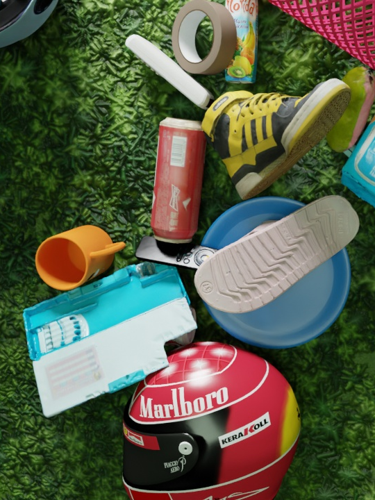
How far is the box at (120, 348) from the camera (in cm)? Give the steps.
Edges: (32, 366), (189, 300)
Physical size across the line of sight ≈ 23.4 cm
Apparent size = √((189 − 32)² + (366 − 300)²) = 170 px
Focal length ≈ 640 px
Depth = focal length × physical size ÷ apparent size = 640 × 23.4 ÷ 170 = 88.1 cm
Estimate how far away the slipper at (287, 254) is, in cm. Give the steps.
Edges: (202, 300), (356, 212)
Physical size across the line of sight ≈ 24.3 cm
Apparent size = √((356 − 202)² + (300 − 212)²) = 177 px
Depth = focal length × physical size ÷ apparent size = 640 × 24.3 ÷ 177 = 87.9 cm
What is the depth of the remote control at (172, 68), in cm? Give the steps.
Edges: (128, 36), (208, 103)
Physical size across the line of sight ≈ 14.2 cm
Apparent size = √((208 − 128)² + (103 − 36)²) = 104 px
Depth = focal length × physical size ÷ apparent size = 640 × 14.2 ÷ 104 = 87.4 cm
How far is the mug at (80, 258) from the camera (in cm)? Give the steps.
Edges: (40, 278), (124, 242)
Physical size across the line of sight ≈ 13.2 cm
Apparent size = √((124 − 40)² + (278 − 242)²) = 91 px
Depth = focal length × physical size ÷ apparent size = 640 × 13.2 ÷ 91 = 92.8 cm
